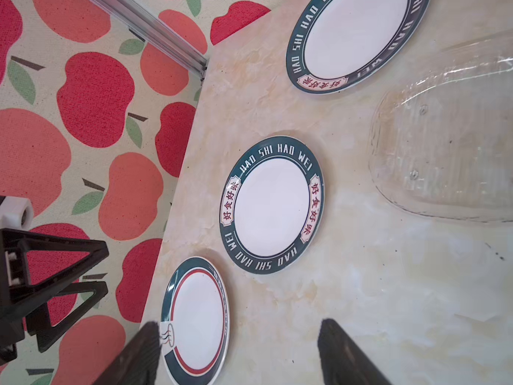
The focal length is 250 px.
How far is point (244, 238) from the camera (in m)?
0.37
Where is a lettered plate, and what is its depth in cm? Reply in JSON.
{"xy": [272, 193], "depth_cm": 36.1}
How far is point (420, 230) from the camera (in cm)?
22.4
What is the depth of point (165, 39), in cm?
58.8
